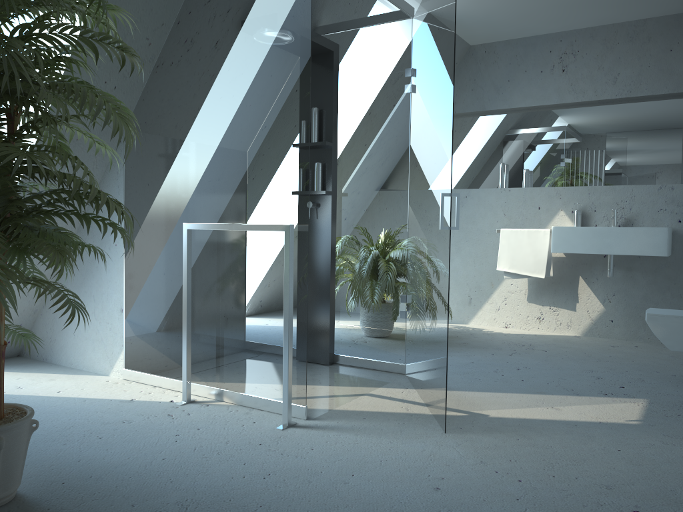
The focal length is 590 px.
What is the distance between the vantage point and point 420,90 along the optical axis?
3.11m

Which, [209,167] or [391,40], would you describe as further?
[391,40]

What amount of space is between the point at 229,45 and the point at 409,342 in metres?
1.82

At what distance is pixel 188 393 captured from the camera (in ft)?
9.29

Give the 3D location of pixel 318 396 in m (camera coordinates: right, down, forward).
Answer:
(-0.12, 0.71, 2.99)

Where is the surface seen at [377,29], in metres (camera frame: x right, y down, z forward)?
(0.21, -1.34, 3.49)

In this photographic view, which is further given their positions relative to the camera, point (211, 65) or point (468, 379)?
point (468, 379)

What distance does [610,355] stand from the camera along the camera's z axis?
4.09m

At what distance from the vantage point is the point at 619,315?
470cm

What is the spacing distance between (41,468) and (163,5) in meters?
2.13

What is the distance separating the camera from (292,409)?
2644 millimetres

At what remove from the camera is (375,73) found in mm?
3511

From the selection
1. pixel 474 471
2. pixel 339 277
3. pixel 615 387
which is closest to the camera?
pixel 474 471

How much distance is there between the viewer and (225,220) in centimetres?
283

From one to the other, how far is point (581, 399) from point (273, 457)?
1689mm

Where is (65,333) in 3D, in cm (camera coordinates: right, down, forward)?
(-165, 46, 352)

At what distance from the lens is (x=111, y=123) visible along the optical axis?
311cm

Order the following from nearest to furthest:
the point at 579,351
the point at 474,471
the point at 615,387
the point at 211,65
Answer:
the point at 474,471, the point at 211,65, the point at 615,387, the point at 579,351

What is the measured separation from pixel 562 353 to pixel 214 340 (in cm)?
253

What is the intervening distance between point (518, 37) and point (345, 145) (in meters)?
2.35

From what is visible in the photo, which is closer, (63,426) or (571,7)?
(63,426)

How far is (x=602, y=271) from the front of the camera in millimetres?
4758

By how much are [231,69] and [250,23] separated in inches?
8.9
